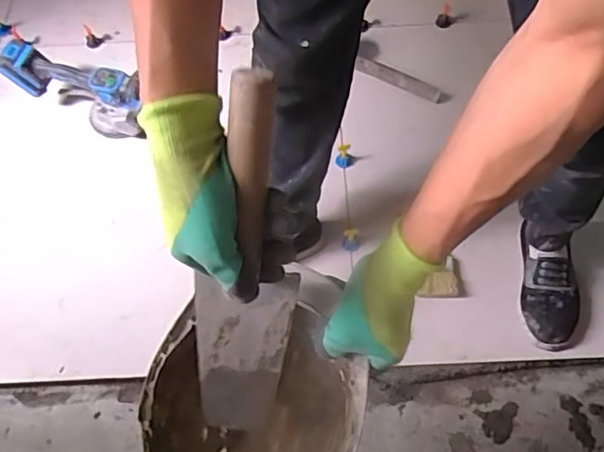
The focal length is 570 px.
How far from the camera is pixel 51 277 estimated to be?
3.414 feet

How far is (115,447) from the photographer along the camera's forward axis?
3.043 feet

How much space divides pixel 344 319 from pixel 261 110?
0.674ft

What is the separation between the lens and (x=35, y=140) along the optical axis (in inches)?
46.21

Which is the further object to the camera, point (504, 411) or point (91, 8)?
point (91, 8)

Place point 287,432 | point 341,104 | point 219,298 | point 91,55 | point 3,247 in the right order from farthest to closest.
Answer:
point 91,55, point 3,247, point 341,104, point 287,432, point 219,298

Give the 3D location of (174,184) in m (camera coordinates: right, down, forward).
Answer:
(-0.086, -0.028, 0.382)

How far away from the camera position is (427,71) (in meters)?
1.339

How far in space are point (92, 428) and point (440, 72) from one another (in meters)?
1.039

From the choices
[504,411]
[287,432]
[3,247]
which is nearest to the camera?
[287,432]

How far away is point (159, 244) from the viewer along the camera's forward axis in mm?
1027

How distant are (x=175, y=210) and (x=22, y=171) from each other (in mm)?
904

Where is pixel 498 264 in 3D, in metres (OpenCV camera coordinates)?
(0.337, 0.066, 0.980)

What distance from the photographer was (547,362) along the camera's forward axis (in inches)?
37.07

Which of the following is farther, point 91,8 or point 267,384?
point 91,8

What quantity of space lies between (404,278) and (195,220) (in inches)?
6.99

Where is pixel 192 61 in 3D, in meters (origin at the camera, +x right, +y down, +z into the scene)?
(-0.073, -0.110, 0.381)

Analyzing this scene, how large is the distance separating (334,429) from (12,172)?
34.71 inches

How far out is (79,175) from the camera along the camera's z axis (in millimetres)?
1136

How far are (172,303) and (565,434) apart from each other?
685 mm

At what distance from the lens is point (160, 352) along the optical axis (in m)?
0.562

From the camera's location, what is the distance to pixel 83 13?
130.3 centimetres

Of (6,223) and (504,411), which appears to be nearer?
(504,411)
